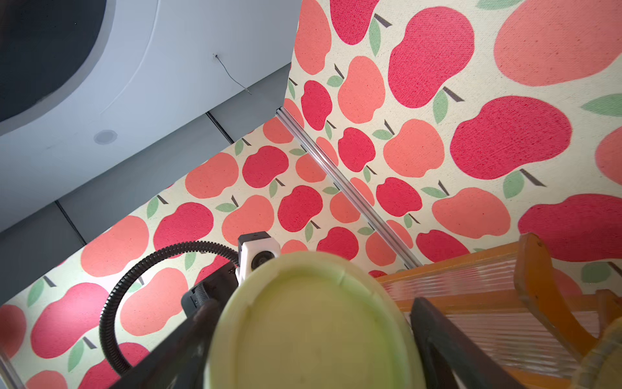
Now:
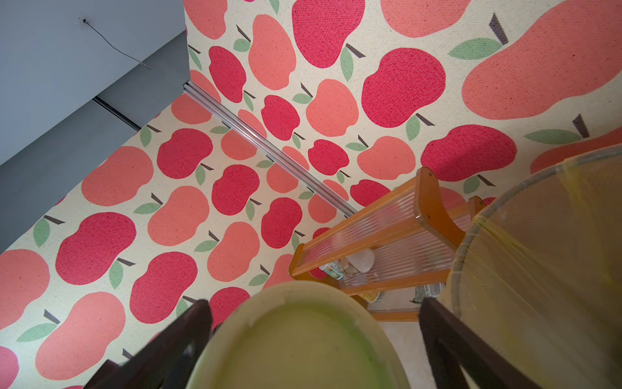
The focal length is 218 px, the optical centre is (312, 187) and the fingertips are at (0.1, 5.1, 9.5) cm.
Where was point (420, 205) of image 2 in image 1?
[525, 279]
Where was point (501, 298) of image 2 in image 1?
out of view
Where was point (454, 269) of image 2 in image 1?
[579, 382]
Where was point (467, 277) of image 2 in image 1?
out of view
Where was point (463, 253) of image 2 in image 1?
[596, 364]
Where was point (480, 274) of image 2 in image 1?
out of view
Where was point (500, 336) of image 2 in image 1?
out of view
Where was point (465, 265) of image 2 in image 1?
[598, 382]
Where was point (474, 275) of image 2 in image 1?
out of view
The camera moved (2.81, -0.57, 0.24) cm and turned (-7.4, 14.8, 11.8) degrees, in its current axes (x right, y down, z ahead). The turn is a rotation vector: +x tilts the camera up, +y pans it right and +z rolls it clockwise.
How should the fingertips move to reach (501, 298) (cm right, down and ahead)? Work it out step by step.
Same point in image 1: out of view, so can't triangulate
Estimated depth ≈ 24.4 cm
Right of the camera ≈ 21.2 cm
Down from the camera ≈ 11.6 cm
Offset = (right, down, depth) − fingertips = (21.2, 11.6, 24.4) − (0.1, 5.1, 9.5) = (21.1, 6.5, 14.9) cm
If I closed now, would that point be between the fingertips? no
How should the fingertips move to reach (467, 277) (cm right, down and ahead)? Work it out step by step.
Same point in image 1: out of view, so can't triangulate
Estimated depth ≈ 24.8 cm
Right of the camera ≈ 17.7 cm
Down from the camera ≈ 9.5 cm
Offset = (right, down, depth) − fingertips = (17.7, 9.5, 24.8) − (0.1, 5.1, 9.5) = (17.6, 4.4, 15.3) cm
If I closed now, would that point be between the fingertips? no
